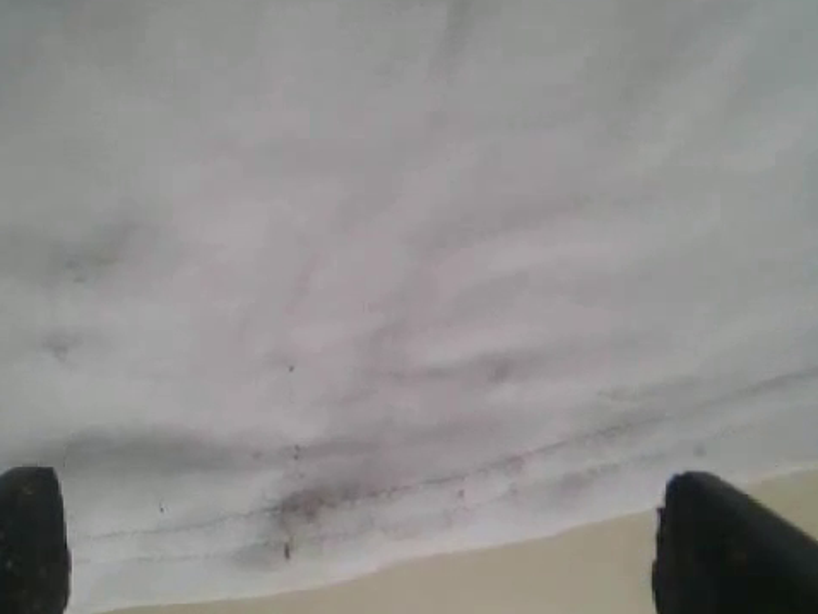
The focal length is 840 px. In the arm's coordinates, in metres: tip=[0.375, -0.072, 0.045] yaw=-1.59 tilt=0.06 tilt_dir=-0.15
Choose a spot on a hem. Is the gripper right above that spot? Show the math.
Hem: pixel (332, 519)
Where the gripper would land: (353, 360)
Gap right in the picture ≈ -0.004 m
Gap up in the picture ≈ -0.036 m
Picture right, in the arm's axes = (cos(yaw), sin(yaw)) = (cos(-1.59), sin(-1.59)) = (-0.019, -1.000)
Picture up, in the arm's axes = (-sin(yaw), cos(yaw)) = (1.000, -0.019)
Move = gap right × picture right + gap up × picture up = -0.004 × (-0.019, -1.000) + (-0.036) × (1.000, -0.019) = (-0.036, 0.005) m
New position = tip + move = (0.375, -0.072) + (-0.036, 0.005) = (0.339, -0.067) m
Length of the move = √((-0.036)² + 0.005²) = 0.036 m
Lined up (within 0.02 m)? 0.036 ≥ 0.02, so no
